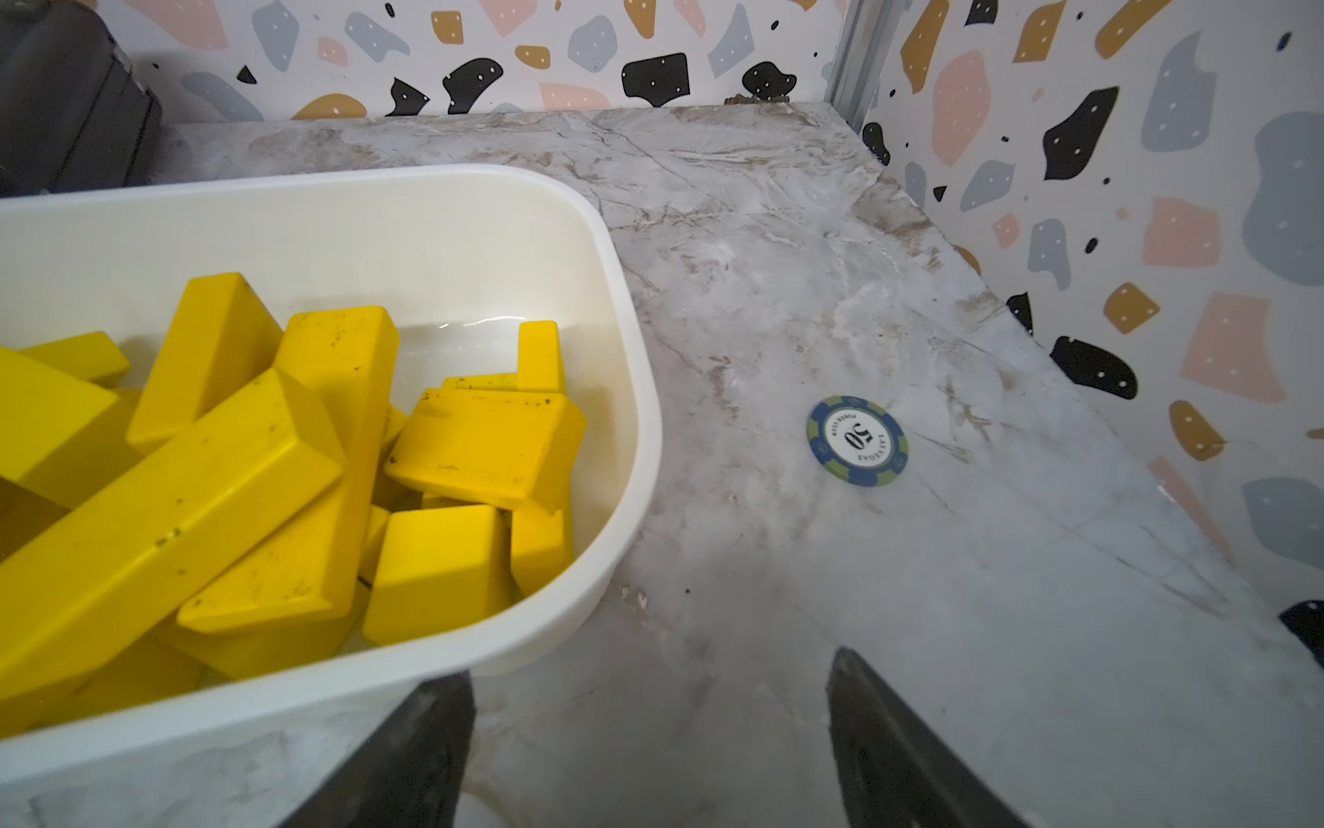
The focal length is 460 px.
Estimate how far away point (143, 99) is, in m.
0.291
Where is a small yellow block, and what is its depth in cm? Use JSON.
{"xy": [443, 582], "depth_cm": 12.0}
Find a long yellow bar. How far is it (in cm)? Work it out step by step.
Location: (158, 533)
Edge pixels: (111, 483), (192, 593)
Span in pixels = sqrt((192 - 111)^2 + (593 - 483)^2) = 137 px
Actual span: about 2.8 cm
Depth = focal length * actual span / span in pixels = 460 * 2.8 / 137 = 9.4 cm
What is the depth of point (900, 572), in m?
0.161
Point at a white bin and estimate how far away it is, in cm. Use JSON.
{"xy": [476, 248], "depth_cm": 18.6}
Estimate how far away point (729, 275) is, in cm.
24.9
